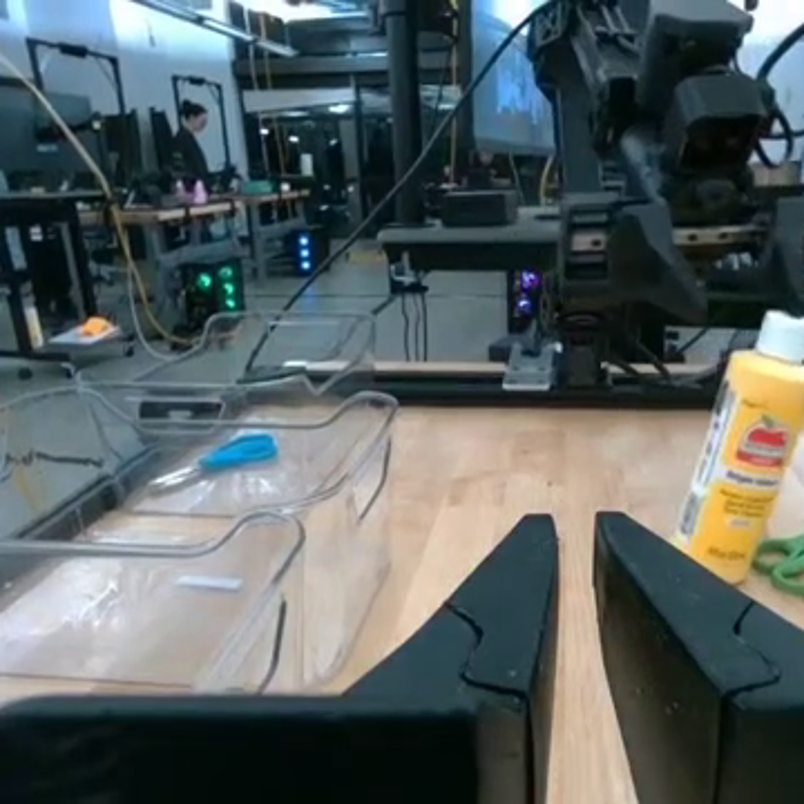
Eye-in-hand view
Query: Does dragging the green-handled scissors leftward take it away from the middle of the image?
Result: no
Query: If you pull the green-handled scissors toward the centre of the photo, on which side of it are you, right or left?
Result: left
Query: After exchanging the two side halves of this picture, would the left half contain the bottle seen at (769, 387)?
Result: yes
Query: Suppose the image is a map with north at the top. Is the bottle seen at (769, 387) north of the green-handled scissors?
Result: yes
